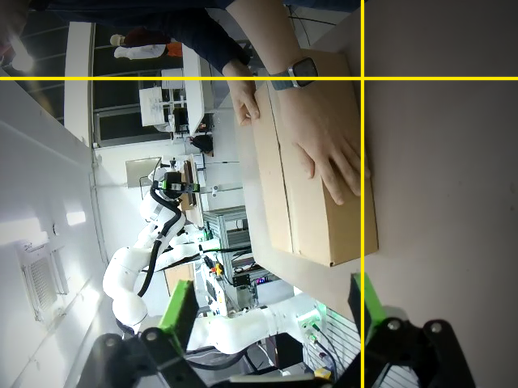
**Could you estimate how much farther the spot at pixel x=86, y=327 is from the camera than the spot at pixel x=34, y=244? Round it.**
About 0.8 m

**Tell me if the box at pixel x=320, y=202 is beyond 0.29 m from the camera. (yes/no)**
Yes

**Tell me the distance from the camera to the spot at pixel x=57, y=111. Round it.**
About 3.8 m

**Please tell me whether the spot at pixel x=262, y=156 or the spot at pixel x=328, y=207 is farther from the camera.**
The spot at pixel x=262, y=156

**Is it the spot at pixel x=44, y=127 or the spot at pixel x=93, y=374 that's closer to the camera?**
The spot at pixel x=93, y=374

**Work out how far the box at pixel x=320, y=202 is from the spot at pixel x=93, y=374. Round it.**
About 0.4 m

